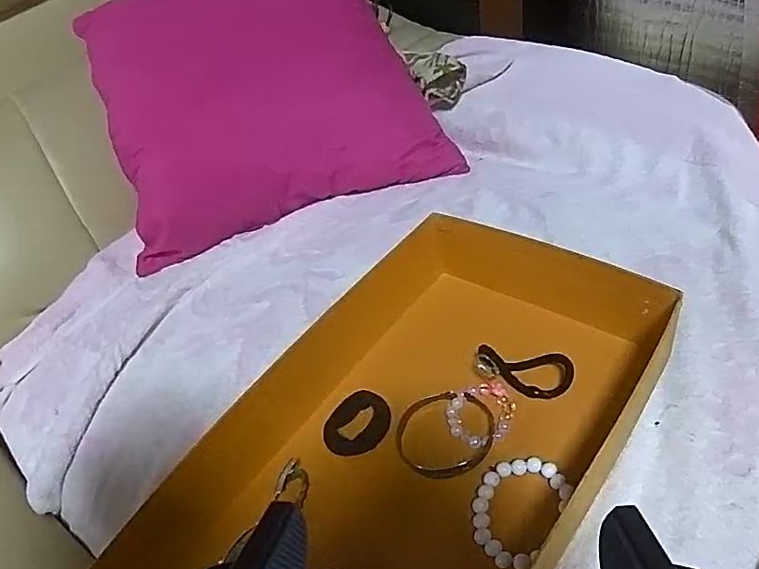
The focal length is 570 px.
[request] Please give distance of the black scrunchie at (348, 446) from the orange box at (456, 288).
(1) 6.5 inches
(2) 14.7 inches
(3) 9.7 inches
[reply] 1
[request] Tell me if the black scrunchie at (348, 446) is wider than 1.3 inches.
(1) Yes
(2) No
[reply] 1
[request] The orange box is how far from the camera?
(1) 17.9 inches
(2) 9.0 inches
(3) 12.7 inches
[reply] 1
